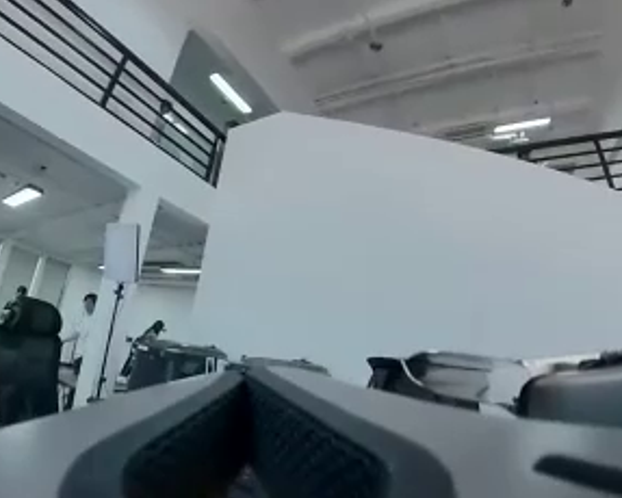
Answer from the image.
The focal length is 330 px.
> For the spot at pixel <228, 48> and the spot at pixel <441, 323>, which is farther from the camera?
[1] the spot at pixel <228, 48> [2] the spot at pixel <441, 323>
1
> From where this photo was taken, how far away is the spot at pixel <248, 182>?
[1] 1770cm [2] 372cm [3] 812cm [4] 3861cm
2
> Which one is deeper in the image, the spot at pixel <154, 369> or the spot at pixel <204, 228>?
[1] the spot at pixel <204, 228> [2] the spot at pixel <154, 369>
1
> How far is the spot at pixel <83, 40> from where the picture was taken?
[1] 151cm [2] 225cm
2
